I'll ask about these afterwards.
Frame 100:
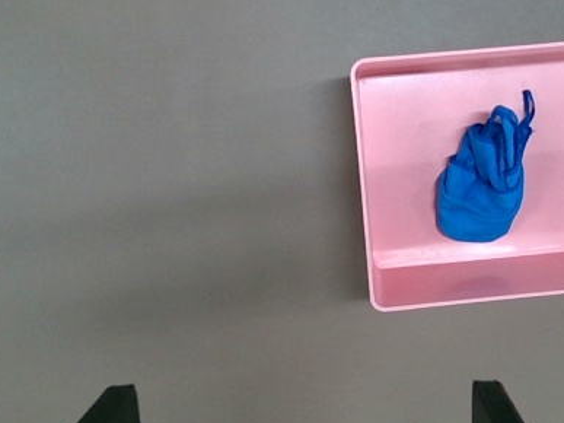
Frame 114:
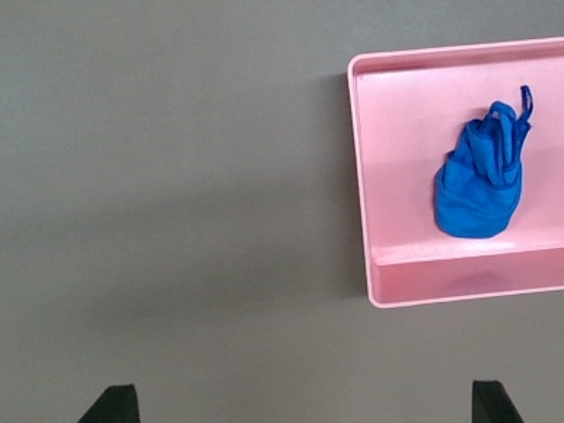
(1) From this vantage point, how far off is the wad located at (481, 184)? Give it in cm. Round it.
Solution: 58
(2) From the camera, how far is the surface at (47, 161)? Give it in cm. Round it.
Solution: 65
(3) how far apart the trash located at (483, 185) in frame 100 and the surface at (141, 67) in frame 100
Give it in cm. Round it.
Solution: 39
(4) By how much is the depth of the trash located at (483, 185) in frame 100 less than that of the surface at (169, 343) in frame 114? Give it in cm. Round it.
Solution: 10
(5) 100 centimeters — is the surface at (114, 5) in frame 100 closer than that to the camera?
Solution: Yep.
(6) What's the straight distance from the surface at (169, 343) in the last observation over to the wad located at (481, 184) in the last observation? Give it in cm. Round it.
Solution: 40
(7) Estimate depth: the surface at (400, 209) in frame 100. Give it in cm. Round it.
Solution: 62
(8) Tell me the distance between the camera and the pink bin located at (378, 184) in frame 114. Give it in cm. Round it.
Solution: 62
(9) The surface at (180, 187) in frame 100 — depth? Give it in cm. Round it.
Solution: 64
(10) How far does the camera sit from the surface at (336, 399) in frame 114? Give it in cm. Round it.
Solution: 68
